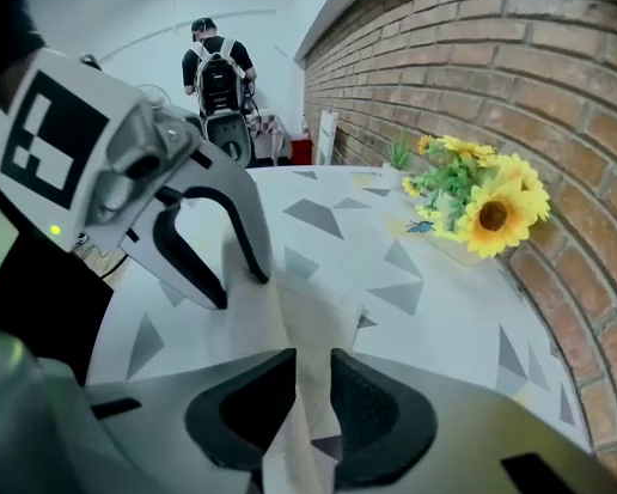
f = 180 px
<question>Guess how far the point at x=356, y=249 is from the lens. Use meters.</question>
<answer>Around 0.244 m.</answer>
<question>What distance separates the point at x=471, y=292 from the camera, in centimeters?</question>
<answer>Around 18.7 cm.</answer>
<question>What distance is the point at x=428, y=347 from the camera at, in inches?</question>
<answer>Around 5.6 in.</answer>
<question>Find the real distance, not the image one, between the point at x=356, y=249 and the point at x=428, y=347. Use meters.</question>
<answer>Around 0.149 m.</answer>
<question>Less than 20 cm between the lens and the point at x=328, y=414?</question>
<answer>Yep.</answer>
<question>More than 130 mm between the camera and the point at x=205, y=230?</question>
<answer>Yep.</answer>
